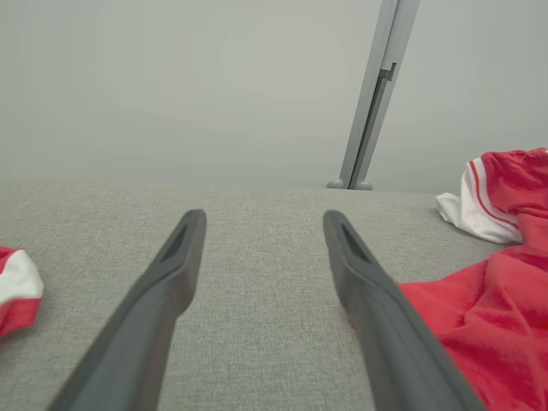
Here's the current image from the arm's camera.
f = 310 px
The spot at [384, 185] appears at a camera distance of 747 mm.
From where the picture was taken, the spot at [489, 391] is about 165 mm away.
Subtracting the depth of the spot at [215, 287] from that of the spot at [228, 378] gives -57 mm.
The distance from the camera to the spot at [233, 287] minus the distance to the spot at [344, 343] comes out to 32 mm.
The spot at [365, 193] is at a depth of 417 mm.
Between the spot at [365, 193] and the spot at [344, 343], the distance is 249 mm.
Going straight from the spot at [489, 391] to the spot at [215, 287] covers 181 mm.
